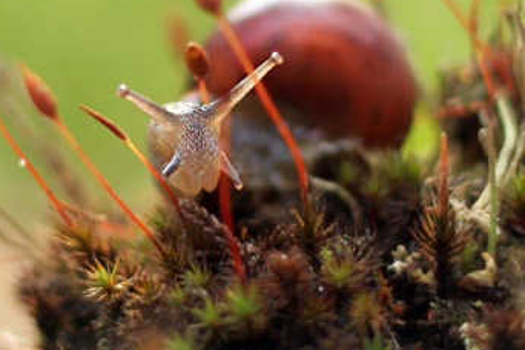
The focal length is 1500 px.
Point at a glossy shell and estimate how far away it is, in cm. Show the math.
Position in the image: (323, 62)
Endpoints: (231, 11), (412, 109)
Size in pixels = √((412 − 231)² + (109 − 11)²) = 206 px
Real size ≈ 1.6 cm
Distance = focal length × real size / size in pixels = 1500 × 1.6 / 206 = 11.7 cm
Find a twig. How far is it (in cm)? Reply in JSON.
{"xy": [502, 152], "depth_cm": 11.1}
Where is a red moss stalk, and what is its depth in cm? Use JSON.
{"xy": [214, 6], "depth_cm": 11.4}
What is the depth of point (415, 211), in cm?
10.8
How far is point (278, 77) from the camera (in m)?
0.119
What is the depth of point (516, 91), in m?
0.119
